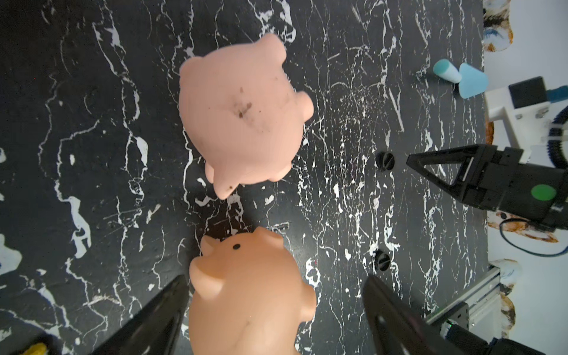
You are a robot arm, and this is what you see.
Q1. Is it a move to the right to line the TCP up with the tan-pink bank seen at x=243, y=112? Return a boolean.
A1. False

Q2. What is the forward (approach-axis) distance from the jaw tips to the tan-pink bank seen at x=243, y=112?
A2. 8.2 cm.

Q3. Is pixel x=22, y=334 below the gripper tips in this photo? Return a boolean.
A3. True.

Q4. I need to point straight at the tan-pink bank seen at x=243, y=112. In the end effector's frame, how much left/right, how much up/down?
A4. Left 2.4 cm and up 6.1 cm.

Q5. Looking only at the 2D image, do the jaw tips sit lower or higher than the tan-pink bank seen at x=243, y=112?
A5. Lower.

